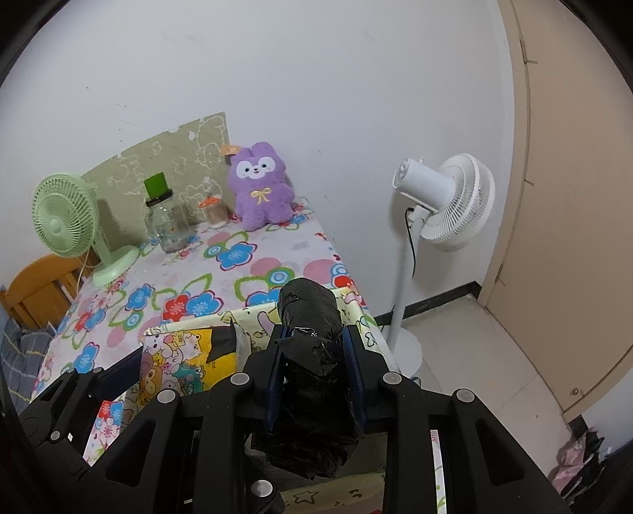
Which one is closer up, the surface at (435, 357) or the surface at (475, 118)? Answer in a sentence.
The closer one is the surface at (475, 118).
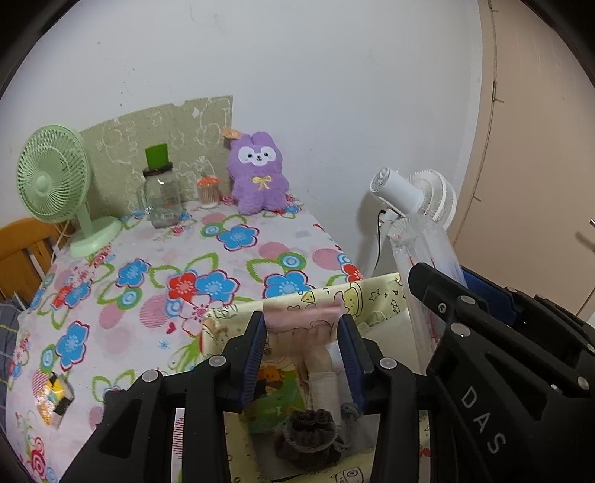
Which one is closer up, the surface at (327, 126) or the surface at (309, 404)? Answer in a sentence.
The closer one is the surface at (309, 404).
